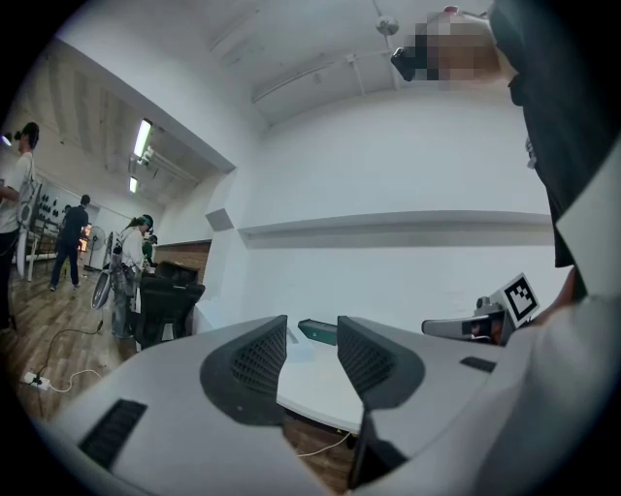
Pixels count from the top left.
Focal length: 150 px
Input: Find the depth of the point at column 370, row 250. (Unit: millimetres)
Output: 872 millimetres.
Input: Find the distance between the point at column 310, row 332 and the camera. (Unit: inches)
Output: The depth is 29.3 inches.
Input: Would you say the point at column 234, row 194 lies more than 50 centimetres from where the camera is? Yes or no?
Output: Yes.
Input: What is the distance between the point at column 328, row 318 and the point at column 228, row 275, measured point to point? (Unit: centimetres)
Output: It's about 91.4 centimetres.
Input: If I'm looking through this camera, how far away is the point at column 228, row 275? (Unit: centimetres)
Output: It's about 117.6 centimetres away.
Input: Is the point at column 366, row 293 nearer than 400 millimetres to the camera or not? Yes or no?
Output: No.
